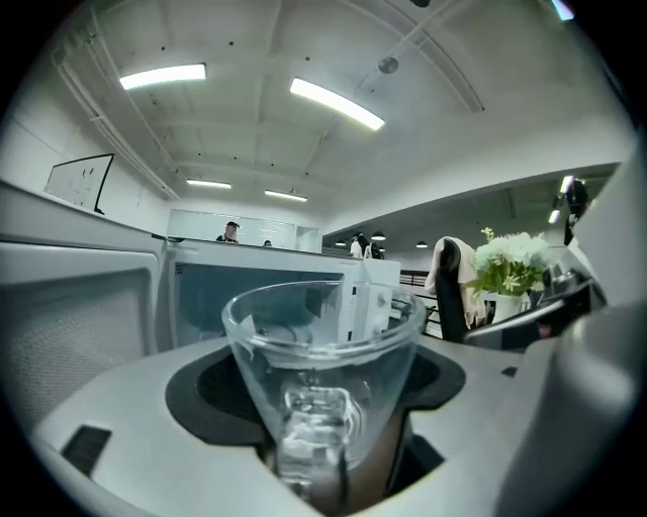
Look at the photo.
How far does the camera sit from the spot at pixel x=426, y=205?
2.438 m.

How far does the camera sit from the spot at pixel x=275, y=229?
5.308 m.

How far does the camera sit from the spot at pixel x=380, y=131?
2.471 m.

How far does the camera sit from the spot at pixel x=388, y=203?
3.105 m.

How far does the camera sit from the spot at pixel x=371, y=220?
3.730 m.

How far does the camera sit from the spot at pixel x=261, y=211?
5.101 m.

